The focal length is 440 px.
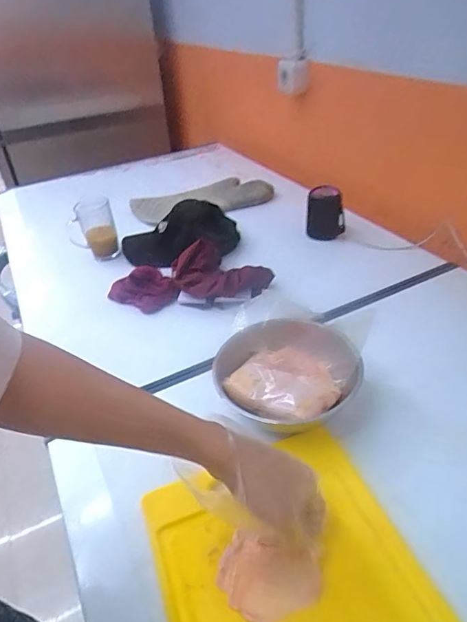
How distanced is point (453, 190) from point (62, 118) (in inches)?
74.30

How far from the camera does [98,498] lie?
0.547m

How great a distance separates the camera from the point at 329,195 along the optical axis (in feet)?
3.307

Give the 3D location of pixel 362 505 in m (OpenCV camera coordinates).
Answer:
(0.139, 0.210, 0.479)

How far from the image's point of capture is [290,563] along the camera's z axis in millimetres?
429

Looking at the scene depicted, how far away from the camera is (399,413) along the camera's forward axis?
619 mm

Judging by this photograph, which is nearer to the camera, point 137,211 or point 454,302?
point 454,302

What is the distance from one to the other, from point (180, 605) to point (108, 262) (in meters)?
0.753

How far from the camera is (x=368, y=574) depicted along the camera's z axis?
429 mm

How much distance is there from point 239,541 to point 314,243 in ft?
2.448

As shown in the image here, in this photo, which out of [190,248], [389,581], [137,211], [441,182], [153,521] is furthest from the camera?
[441,182]

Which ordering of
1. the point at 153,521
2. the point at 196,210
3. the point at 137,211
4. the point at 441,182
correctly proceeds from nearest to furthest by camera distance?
the point at 153,521 → the point at 196,210 → the point at 137,211 → the point at 441,182

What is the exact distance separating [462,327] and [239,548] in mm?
530

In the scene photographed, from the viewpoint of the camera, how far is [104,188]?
4.919 feet

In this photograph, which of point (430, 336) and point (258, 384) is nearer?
point (258, 384)

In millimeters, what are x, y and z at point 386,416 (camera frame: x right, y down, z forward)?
(214, 147, 617)

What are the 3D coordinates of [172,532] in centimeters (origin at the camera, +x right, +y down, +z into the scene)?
(-6.6, 23.9, 47.9)

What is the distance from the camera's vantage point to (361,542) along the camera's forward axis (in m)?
0.451

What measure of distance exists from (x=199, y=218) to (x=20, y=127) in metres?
1.720

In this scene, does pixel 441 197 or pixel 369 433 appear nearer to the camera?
pixel 369 433

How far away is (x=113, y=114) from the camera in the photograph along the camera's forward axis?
220.3 centimetres

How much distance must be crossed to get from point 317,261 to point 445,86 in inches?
20.43

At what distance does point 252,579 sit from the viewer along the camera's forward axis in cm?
43.5
